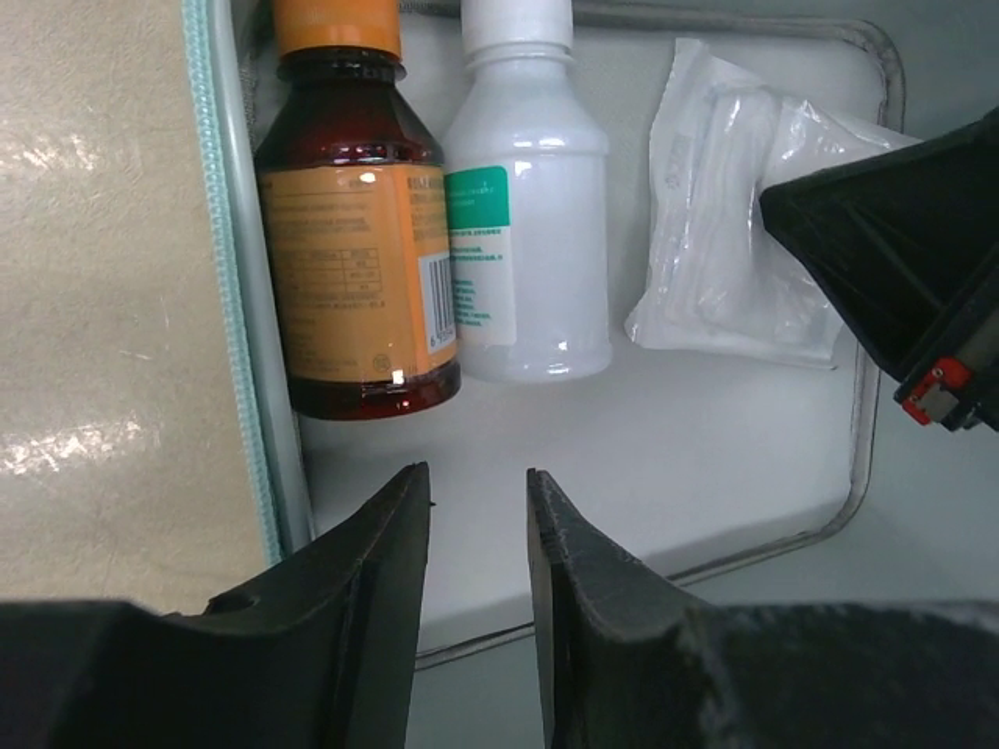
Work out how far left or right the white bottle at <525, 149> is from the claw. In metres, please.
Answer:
0.012 metres to the right.
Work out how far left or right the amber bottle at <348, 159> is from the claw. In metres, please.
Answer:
0.026 metres to the left.
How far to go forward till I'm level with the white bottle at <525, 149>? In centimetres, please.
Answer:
Roughly 5.7 centimetres.
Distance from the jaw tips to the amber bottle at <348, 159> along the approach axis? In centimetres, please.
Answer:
Roughly 4.1 centimetres.
